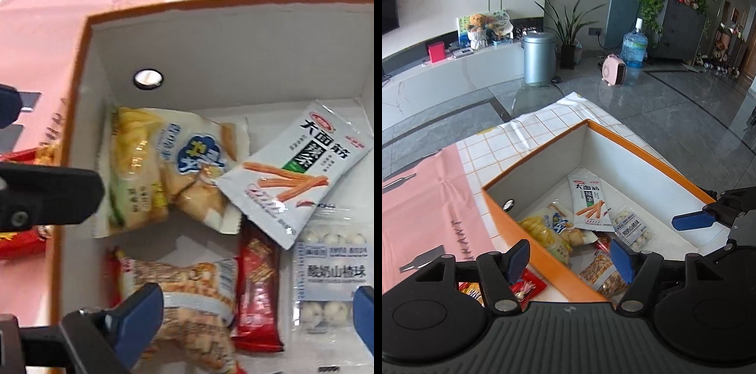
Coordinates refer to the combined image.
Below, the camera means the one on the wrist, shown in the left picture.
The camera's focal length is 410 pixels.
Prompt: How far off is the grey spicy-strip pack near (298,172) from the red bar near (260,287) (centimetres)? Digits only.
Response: 8.5

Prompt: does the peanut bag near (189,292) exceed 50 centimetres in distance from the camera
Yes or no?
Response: no

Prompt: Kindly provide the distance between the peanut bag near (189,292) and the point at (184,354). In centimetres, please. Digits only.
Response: 5.4

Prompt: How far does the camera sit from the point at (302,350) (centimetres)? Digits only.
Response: 24.6

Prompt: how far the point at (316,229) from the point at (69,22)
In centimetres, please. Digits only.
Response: 35.4

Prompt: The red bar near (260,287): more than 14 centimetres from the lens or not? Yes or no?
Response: yes

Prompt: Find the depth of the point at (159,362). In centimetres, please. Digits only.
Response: 24.8

